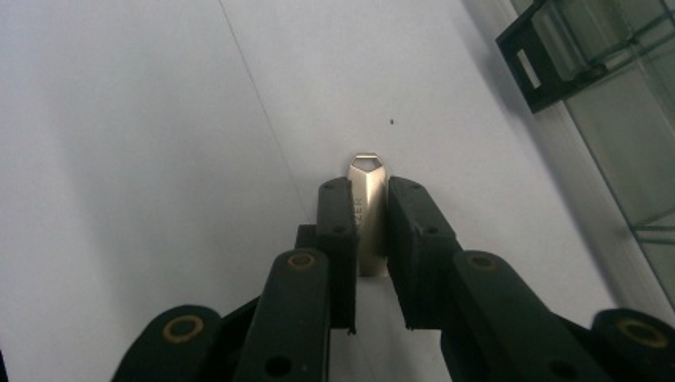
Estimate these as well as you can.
1. Give me the depth of the surface at (x=464, y=104).
about 0.113 m
2. Now determine: the surface at (x=435, y=58) or the small gold metal USB stick near (x=366, y=209), which is farther from the camera?
the surface at (x=435, y=58)
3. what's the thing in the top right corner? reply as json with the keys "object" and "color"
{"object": "part of a wire frame or basket", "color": "dark"}
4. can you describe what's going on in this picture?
a black two-fingered gripper is reaching over a plain pale surface, with a small shiny metal item between its fingertips. off to the side there's part of a dark wire frame or basket. the rest of the surface is mostly bare, apart from a thin line and a tiny dark speck.
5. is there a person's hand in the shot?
no, no hand in view
6. Less than 0.2 m between the lens and the surface at (x=61, y=150)?
yes
7. Let me know how far beyond the surface at (x=308, y=274) the surface at (x=502, y=94) sits along the viewing direction.
about 0.047 m
